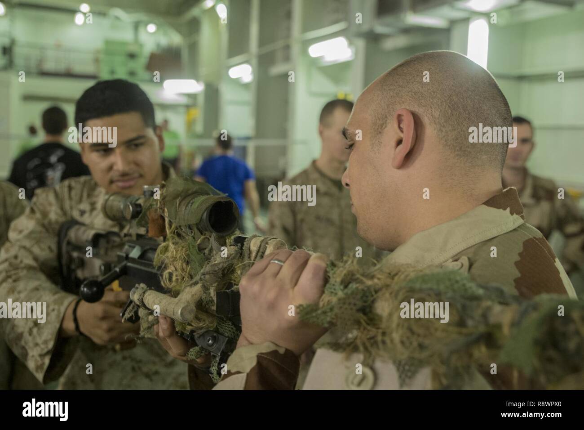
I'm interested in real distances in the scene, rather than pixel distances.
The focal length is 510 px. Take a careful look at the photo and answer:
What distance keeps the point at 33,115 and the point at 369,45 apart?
707 cm

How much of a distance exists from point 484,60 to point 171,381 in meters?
3.06

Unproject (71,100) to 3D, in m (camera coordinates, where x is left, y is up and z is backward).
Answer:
(3.94, 2.05, -9.09)

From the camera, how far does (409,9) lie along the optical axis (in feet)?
11.0

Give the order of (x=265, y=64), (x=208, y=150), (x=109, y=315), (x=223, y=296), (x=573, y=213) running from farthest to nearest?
(x=208, y=150)
(x=265, y=64)
(x=573, y=213)
(x=109, y=315)
(x=223, y=296)

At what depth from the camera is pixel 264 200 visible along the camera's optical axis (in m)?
6.62

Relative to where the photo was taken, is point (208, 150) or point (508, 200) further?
point (208, 150)

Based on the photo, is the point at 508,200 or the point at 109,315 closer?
the point at 508,200

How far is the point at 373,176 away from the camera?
81 cm

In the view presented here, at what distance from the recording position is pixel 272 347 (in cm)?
61

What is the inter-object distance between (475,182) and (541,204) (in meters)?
2.25

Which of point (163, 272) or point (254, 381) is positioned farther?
point (163, 272)

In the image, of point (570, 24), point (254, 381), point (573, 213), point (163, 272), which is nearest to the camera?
point (254, 381)

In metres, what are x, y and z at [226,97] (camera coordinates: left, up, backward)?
(1.07, 1.91, -8.29)

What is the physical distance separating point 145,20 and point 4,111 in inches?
126

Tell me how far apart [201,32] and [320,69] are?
13.9ft

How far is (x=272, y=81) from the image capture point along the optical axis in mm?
6855

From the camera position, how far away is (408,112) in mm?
771

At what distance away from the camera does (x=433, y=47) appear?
3.84 metres

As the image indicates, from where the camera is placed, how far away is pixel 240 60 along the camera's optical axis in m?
7.46

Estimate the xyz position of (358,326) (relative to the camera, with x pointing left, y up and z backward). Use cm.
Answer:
(-7, -12, -54)

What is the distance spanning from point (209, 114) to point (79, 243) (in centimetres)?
812

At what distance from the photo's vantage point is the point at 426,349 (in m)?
0.50
